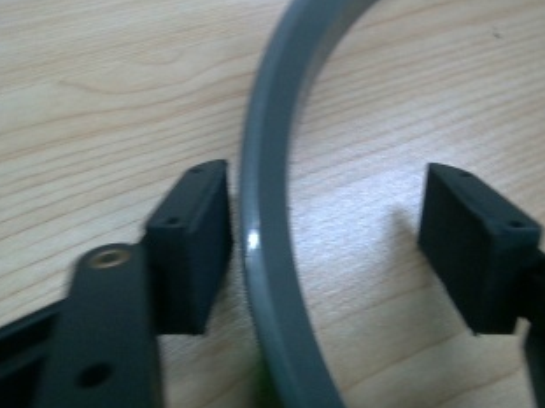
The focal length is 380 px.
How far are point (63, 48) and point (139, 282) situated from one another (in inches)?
4.15

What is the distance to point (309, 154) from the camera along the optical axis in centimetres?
11.7

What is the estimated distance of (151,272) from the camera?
7.2cm

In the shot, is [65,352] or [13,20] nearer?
[65,352]

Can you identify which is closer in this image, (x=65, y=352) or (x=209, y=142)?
(x=65, y=352)

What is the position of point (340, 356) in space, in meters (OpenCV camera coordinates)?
(0.018, 0.039, 0.097)

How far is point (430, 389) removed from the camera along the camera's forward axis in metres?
0.094

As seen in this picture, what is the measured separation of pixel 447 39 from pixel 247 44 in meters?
0.072

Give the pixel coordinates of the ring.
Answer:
(272, 211)

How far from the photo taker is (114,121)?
12.3cm

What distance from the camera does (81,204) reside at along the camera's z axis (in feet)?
0.373

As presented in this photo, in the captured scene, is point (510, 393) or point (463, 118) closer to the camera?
point (510, 393)

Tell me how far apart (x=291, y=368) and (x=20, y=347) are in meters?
0.049

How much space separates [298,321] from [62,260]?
2.68 inches

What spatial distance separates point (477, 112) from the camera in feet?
0.397

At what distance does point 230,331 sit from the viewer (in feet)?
0.329

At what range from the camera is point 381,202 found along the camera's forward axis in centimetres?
11.1

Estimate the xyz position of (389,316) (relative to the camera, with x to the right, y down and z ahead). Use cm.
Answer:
(3.2, 3.0, 10.0)
